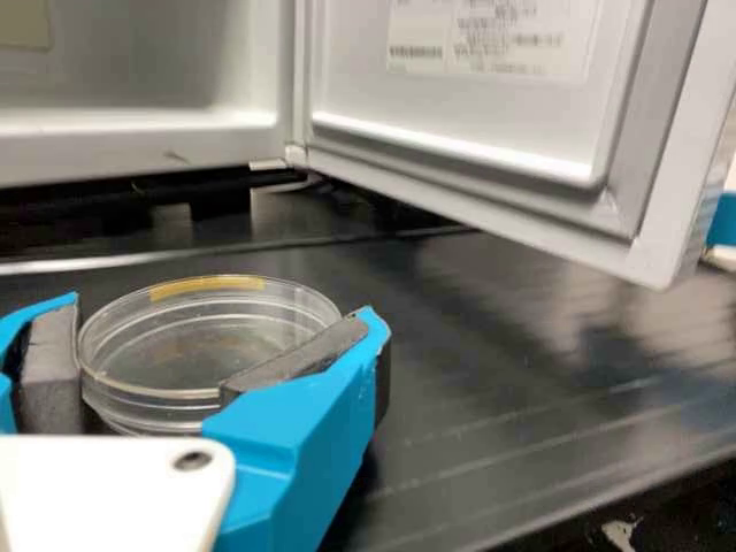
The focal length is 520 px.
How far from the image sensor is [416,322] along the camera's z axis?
27.7 centimetres

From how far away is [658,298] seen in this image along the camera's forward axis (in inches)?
12.99

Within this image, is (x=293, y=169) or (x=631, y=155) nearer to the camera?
(x=631, y=155)

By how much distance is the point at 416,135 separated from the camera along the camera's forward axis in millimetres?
355

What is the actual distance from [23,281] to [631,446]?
322 mm

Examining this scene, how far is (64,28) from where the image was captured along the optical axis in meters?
0.567

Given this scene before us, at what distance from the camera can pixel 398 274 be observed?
0.347 meters

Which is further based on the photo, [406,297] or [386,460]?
[406,297]

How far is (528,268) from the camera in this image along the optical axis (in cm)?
37.0

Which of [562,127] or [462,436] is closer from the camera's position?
[462,436]

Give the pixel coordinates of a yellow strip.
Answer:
[207,285]

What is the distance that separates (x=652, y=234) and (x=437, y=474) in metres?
0.143

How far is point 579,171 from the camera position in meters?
0.247

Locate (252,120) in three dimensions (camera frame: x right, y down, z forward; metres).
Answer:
(-0.104, -0.141, 0.483)

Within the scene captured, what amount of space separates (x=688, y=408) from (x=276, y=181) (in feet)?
1.326

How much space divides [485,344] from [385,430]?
0.292ft

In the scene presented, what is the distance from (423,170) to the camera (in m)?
0.352

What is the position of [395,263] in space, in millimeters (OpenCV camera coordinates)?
(22, -6, 366)
